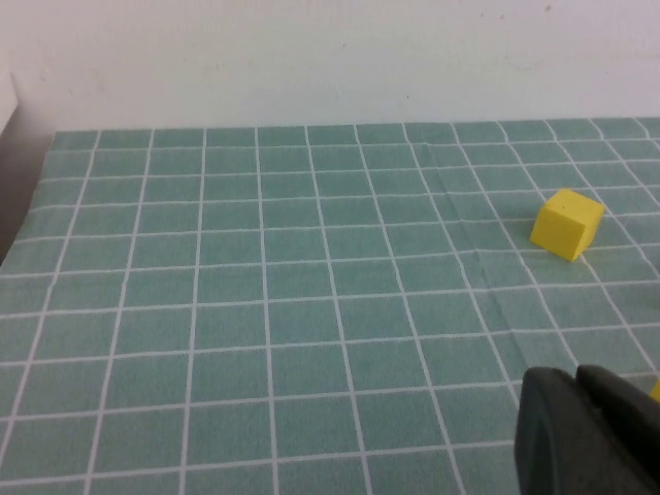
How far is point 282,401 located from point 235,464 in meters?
0.047

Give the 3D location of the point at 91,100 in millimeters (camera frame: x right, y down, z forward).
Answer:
(-221, -141, 583)

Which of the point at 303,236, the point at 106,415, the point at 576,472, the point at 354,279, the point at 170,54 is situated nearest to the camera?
the point at 576,472

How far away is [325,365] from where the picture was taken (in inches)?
15.33

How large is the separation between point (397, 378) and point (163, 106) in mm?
362

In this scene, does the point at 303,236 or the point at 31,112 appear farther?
the point at 31,112

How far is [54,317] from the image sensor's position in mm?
412

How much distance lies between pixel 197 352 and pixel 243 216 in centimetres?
14.7

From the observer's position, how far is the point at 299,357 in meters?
0.394

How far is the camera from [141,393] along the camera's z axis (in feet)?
1.207

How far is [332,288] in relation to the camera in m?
0.445

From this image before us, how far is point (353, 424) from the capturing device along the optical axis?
1.172ft

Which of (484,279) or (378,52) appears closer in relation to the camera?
(484,279)

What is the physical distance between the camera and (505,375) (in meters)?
0.389

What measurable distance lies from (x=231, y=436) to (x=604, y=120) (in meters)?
0.524

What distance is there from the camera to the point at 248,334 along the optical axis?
40.7 cm

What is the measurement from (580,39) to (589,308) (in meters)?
0.304

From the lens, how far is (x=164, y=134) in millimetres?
600

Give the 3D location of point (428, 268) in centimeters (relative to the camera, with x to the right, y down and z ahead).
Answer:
(7.2, 1.2, 46.5)

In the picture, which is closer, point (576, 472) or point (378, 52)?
point (576, 472)

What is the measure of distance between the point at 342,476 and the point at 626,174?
410 mm

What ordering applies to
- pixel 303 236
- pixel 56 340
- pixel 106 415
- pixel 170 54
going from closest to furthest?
pixel 106 415 → pixel 56 340 → pixel 303 236 → pixel 170 54

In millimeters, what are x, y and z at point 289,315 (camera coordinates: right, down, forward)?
(-28, 42, 422)
